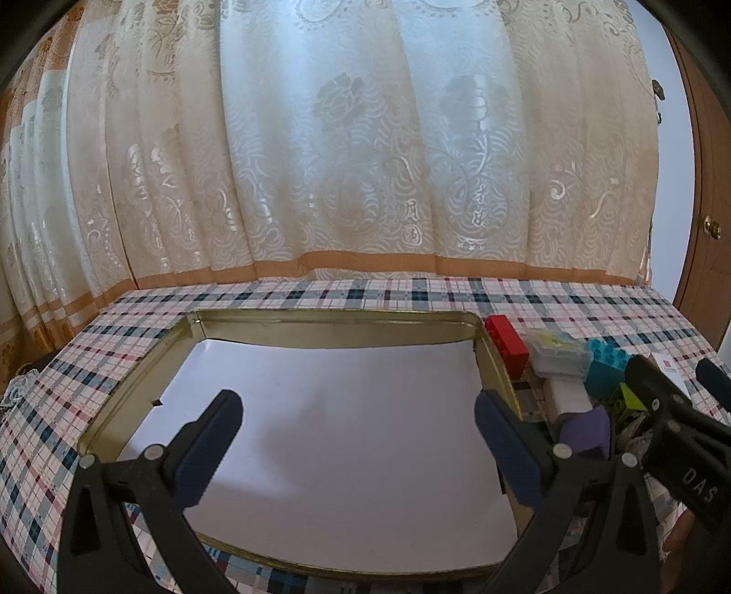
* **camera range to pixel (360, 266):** 42.4 cm.
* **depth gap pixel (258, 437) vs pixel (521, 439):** 11.4 cm.
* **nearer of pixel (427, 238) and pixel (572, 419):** Pixel (572, 419).
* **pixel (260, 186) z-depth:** 34.4 cm.
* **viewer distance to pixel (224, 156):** 32.1 cm.
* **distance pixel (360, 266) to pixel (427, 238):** 11.1 cm.
